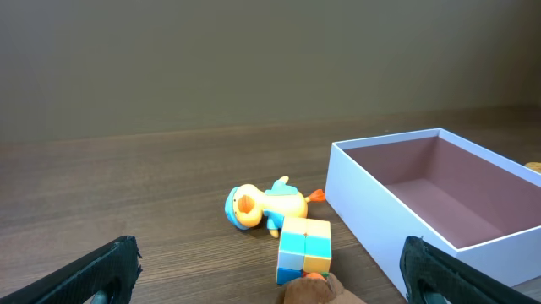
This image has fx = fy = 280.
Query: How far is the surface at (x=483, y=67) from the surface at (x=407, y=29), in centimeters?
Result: Around 28.8 cm, point to point.
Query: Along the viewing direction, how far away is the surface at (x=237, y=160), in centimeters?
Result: About 49.7 cm from the camera.
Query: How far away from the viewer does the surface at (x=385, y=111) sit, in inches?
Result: About 28.5 in from the camera.
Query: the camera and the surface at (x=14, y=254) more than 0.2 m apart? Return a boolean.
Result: true
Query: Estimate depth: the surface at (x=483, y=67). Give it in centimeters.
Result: I'd estimate 73.5 cm.
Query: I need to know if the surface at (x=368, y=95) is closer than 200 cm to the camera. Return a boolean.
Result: true
